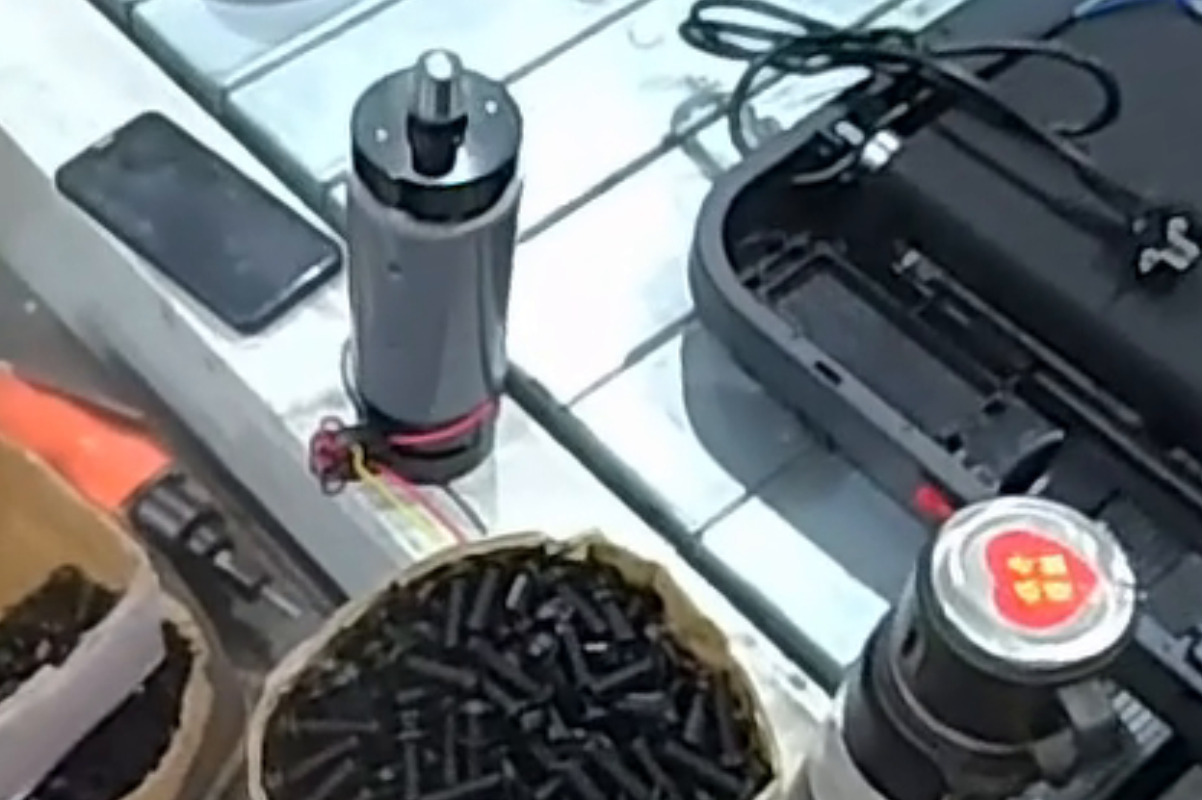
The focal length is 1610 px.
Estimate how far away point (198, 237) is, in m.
0.89
